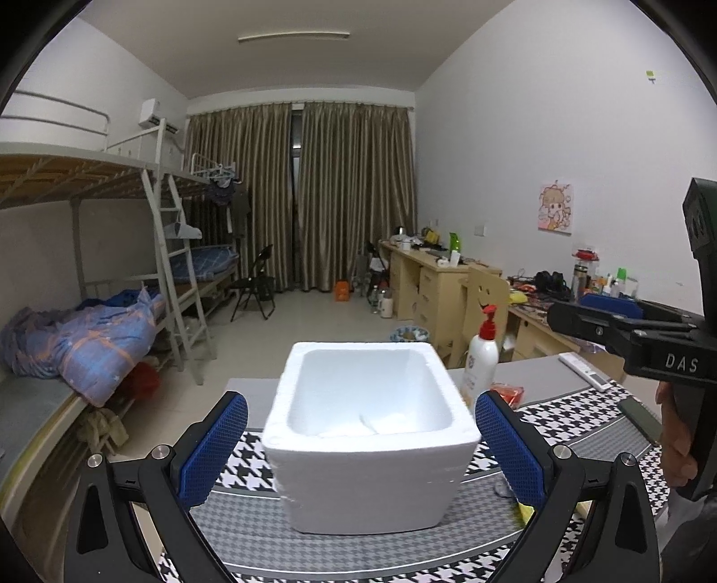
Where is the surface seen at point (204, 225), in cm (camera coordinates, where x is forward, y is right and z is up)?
(333.2, -222.2, 123.2)

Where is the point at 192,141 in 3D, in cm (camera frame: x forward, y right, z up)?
(287.3, -244.5, 248.1)

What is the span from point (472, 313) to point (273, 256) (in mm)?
2996

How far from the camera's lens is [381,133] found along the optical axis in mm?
3299

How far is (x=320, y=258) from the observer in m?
3.743

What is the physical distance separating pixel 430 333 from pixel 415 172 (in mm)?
2687

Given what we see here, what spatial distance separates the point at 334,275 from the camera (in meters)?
3.861

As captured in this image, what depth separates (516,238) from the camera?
5.698ft

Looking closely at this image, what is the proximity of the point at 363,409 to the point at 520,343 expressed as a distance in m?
0.976

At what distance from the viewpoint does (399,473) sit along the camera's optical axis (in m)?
0.193

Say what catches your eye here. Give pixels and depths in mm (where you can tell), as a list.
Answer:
- red packet (508, 395)
- houndstooth mat (251, 453): 347 mm
- white foam box (371, 475): 192 mm

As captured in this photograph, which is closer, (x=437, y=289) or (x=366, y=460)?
(x=366, y=460)

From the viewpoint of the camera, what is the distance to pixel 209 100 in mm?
2710

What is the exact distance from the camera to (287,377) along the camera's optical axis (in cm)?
26.9

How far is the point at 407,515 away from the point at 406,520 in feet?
0.045

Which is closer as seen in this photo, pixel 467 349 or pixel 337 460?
pixel 337 460

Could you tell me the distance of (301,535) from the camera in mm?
231

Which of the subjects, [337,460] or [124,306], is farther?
[124,306]
